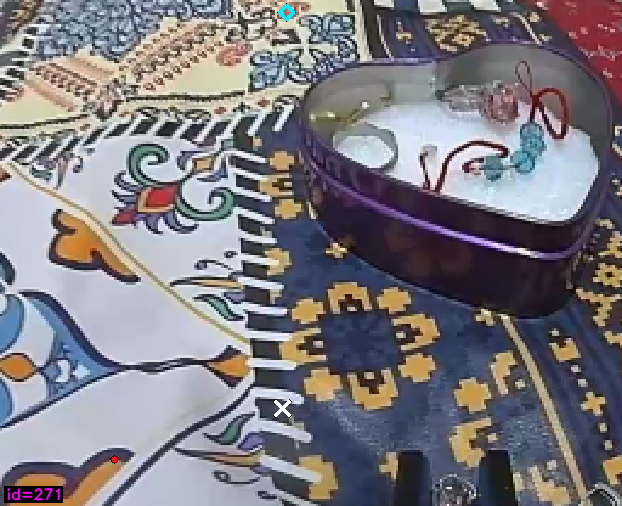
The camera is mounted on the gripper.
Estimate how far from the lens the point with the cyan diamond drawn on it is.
It's about 25.8 centimetres away.
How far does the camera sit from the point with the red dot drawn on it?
I'd estimate 11.1 centimetres.
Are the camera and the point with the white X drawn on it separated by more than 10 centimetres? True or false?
true
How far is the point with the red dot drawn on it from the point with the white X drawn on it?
4.3 centimetres or so.
